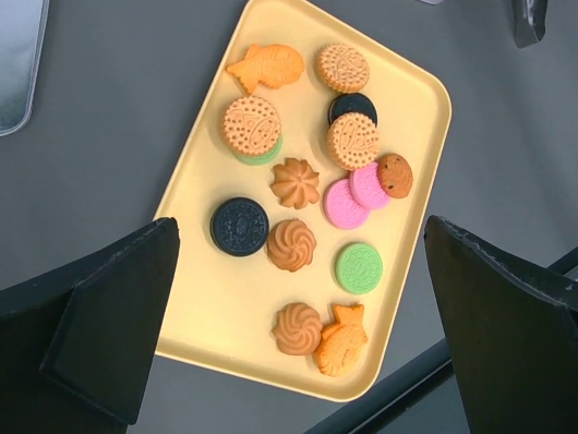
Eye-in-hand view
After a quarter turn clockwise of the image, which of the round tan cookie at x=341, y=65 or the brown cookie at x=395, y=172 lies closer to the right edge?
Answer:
the round tan cookie
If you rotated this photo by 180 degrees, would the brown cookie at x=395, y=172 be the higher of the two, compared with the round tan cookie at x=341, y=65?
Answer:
yes
